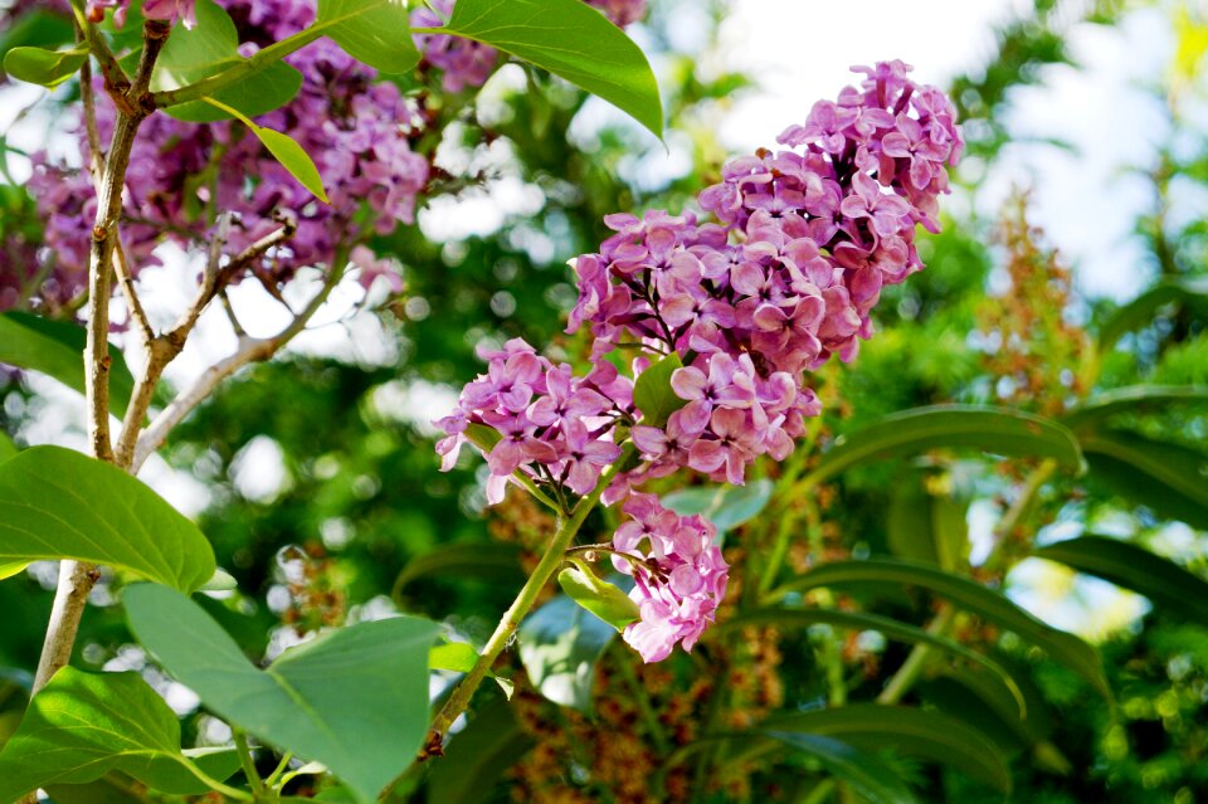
For the purple lilac blossom seen at (730,323) versus the large green leaf seen at (967,602), closer to the camera is the purple lilac blossom.
A straight line from the green stem seen at (519,608) to the large green leaf seen at (967,602) would be 0.407 m long.
Measured from the camera, the branch seen at (97,332) is 0.553 m away.
